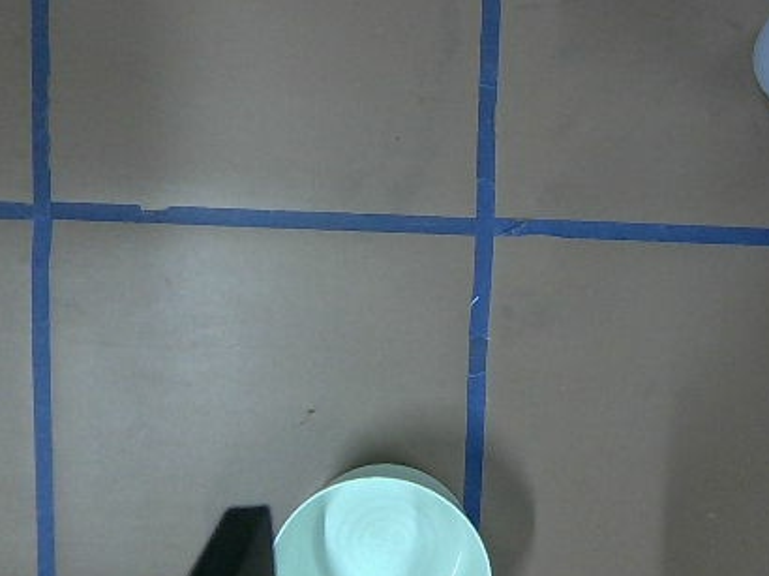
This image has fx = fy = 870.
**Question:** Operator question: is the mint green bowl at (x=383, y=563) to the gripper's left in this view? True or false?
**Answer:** True.

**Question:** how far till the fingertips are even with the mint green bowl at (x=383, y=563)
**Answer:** Approx. 12.7 in.

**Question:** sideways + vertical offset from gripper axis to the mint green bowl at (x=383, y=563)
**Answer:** Left by 2.4 in; down by 7.3 in.

